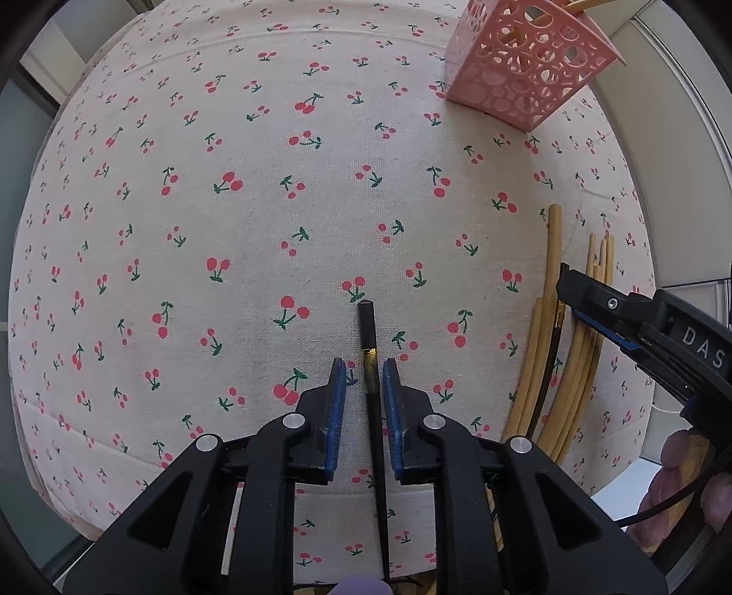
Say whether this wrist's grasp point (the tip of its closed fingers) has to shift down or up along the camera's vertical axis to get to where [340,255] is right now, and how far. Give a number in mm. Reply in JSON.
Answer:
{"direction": "up", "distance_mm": 55}

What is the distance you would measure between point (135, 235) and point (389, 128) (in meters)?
0.15

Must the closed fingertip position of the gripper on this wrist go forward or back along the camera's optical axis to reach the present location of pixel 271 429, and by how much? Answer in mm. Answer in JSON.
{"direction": "back", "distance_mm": 58}

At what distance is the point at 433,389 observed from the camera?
0.427ft

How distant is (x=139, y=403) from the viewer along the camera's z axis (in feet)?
0.36

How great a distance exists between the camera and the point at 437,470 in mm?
64

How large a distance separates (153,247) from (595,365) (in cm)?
28.0

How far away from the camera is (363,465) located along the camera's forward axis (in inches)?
4.86

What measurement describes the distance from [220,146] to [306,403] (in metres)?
0.14

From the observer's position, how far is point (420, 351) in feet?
0.43

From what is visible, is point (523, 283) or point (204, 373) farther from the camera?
point (523, 283)

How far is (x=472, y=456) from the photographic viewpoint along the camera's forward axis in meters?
0.06

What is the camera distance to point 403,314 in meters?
0.13

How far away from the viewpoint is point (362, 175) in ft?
0.44

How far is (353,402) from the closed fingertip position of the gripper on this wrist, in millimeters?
15

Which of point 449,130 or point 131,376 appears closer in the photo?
point 131,376

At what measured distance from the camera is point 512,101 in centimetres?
12.4

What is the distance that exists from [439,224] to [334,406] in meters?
0.10

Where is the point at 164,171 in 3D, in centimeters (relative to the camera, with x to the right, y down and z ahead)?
(-11.6, -7.3, 12.0)

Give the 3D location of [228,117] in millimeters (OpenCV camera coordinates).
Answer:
(-80, -106, 126)

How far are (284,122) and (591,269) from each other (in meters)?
0.22

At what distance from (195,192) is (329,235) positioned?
78mm

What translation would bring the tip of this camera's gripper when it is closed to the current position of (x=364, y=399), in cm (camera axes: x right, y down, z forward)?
(0.0, 1.2, -0.4)

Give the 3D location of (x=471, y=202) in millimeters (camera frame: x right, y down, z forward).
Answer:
(57, -52, 139)
